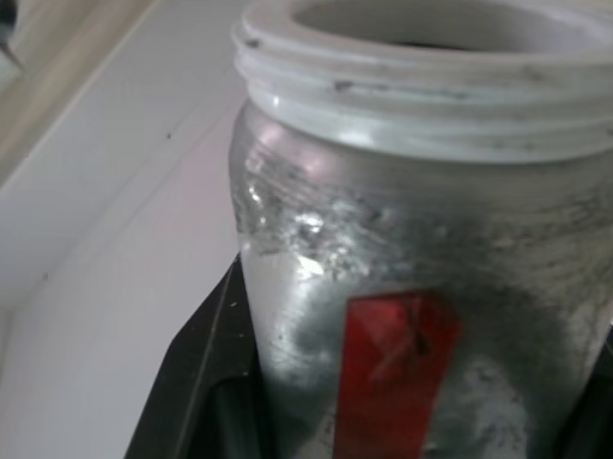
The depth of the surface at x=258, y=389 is 6 centimetres.
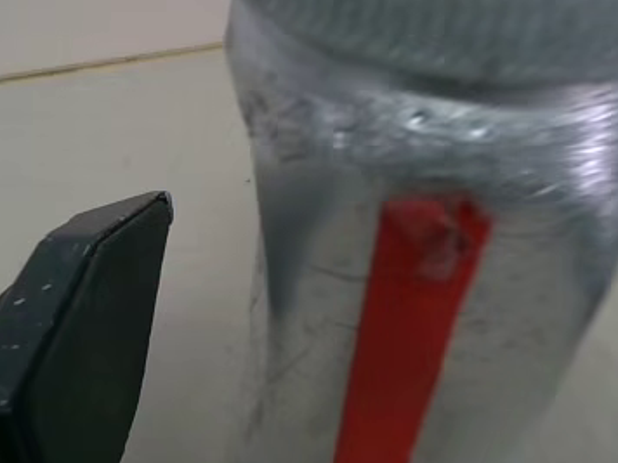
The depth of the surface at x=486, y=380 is 8 centimetres.
